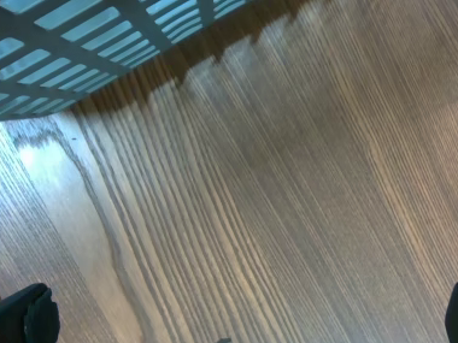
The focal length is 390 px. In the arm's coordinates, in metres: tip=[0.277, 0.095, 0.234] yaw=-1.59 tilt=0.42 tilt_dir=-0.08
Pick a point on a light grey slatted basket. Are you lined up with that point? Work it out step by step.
Light grey slatted basket: pixel (9, 28)
Spot straight below the gripper: (244, 196)
Offset right in the image ~ -0.085 m
Offset up in the image ~ 0.081 m
Image right, in the arm's axes = (cos(yaw), sin(yaw)) = (cos(-1.59), sin(-1.59)) = (-0.019, -1.000)
Image up, in the arm's axes = (-sin(yaw), cos(yaw)) = (1.000, -0.019)
Move = offset right * image right + offset up * image up = -0.085 * (-0.019, -1.000) + 0.081 * (1.000, -0.019) = (0.083, 0.083) m
Target = tip + move = (0.277, 0.095) + (0.083, 0.083) = (0.360, 0.178) m
Length of the move = sqrt(0.083**2 + 0.083**2) = 0.117 m
Lined up (within 0.02 m)? 0.117 >= 0.02, so no
